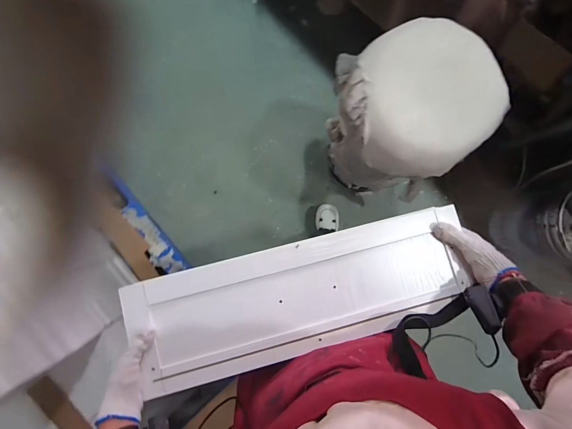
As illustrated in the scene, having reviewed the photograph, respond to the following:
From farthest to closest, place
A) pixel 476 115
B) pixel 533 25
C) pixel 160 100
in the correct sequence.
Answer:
pixel 160 100
pixel 533 25
pixel 476 115

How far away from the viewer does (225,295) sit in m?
0.513

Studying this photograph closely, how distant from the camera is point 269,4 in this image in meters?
1.322

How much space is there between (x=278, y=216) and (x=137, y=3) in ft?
3.273

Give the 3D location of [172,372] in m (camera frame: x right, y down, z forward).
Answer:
(-0.185, 0.260, 0.486)

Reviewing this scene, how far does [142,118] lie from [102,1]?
1.383 feet

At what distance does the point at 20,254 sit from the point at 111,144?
580 millimetres

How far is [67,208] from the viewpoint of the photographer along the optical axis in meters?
0.943

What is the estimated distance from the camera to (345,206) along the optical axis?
1279mm

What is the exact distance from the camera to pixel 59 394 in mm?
721

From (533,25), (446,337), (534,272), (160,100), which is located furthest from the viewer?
(534,272)

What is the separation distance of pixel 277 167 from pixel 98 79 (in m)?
0.761

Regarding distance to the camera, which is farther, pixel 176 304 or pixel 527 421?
pixel 176 304

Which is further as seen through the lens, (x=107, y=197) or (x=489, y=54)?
(x=107, y=197)

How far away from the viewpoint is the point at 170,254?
42.78 inches

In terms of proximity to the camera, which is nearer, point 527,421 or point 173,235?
point 527,421

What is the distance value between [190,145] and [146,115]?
214mm

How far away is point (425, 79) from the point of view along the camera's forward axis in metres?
0.643

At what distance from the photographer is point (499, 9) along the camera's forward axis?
1.196 meters

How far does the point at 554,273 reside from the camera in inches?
54.17

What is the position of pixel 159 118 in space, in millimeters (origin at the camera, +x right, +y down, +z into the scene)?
(-543, -410, 1295)

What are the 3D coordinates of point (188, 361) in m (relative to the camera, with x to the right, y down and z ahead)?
(-0.163, 0.245, 0.495)

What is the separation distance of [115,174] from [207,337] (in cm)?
86.1
